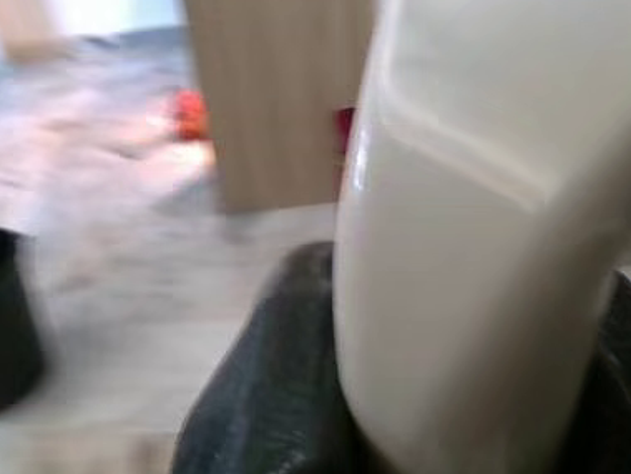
Q: How far does the spot at <570, 87> lie from the point of view of this shot? Report lengths in centimetres.
A: From the lens, the spot at <570, 87> is about 7.0 centimetres away.
Q: What is the depth value of the spot at <568, 103>? Report lengths in centimetres.
A: The camera sees the spot at <568, 103> at a depth of 7.0 centimetres.
Q: How far into the scene is the spot at <610, 117>, counting from the camera? Report lengths in centimetres.
A: The scene depth at the spot at <610, 117> is 6.7 centimetres.
Q: What depth would a depth sensor at the camera report for the spot at <588, 100>? Report lengths in centimetres.
A: From where the picture was taken, the spot at <588, 100> is about 6.9 centimetres away.
Q: What's the depth of the spot at <381, 473> in this frame? Report lengths in centimetres.
A: The estimated depth of the spot at <381, 473> from the camera is 6.0 centimetres.
Q: Between the spot at <588, 100> and the spot at <610, 117>, how far is it? Report lengths in centimetres.
A: In the real scene, the spot at <610, 117> and the spot at <588, 100> are separated by 0.3 centimetres, point to point.
Q: how far is it the spot at <568, 103> to the spot at <381, 473>
Report lengths in centimetres.
A: Taking depth into account, the spot at <568, 103> and the spot at <381, 473> are 4.2 centimetres apart.
